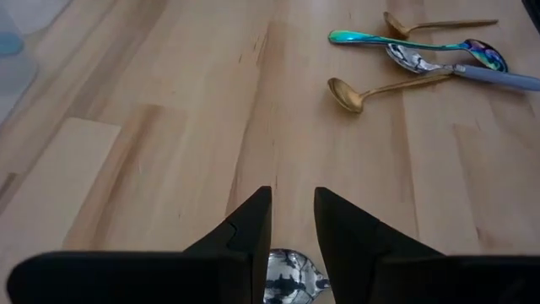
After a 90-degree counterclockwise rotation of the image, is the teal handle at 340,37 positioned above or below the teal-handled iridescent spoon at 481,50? below
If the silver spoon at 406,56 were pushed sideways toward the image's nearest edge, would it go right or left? right
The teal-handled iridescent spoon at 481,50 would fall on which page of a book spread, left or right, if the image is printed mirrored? left
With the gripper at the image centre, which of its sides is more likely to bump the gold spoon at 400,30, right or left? right
